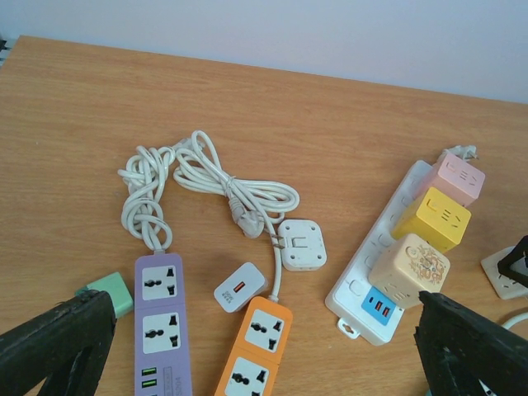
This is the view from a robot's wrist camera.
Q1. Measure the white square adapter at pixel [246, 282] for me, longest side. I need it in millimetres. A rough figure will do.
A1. The longest measurement of the white square adapter at pixel [246, 282] is around 50 millimeters.

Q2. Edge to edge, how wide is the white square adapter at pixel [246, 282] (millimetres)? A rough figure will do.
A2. The real width of the white square adapter at pixel [246, 282] is roughly 29 millimeters.

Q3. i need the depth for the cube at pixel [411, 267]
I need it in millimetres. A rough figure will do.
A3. The camera sees the cube at pixel [411, 267] at a depth of 335 millimeters.

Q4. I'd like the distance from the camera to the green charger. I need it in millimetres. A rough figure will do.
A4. In this image, the depth of the green charger is roughly 327 millimeters.

